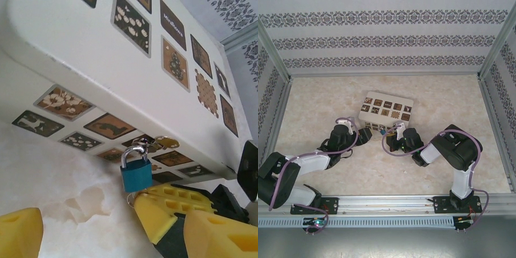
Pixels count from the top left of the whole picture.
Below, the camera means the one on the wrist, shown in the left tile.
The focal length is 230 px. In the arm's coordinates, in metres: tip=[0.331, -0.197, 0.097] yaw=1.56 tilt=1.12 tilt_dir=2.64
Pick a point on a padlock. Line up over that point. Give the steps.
Padlock: pixel (136, 174)
Where the gripper would land: (24, 230)
Error right in the picture ~ 0.064 m
Error up in the picture ~ 0.043 m
Picture right, in the arm's axes = (cos(yaw), sin(yaw)) = (cos(1.56), sin(1.56)) = (0.011, 1.000)
Picture up, in the arm's axes = (-sin(yaw), cos(yaw)) = (-1.000, 0.011)
Move = error right * picture right + error up * picture up = 0.064 * (0.011, 1.000) + 0.043 * (-1.000, 0.011) = (-0.042, 0.064) m
Goal = tip + move = (0.331, -0.197) + (-0.042, 0.064) = (0.289, -0.133) m
Length of the move = sqrt((-0.042)**2 + 0.064**2) = 0.077 m
Lined up to begin with (within 0.02 m)? 0.077 >= 0.02, so no
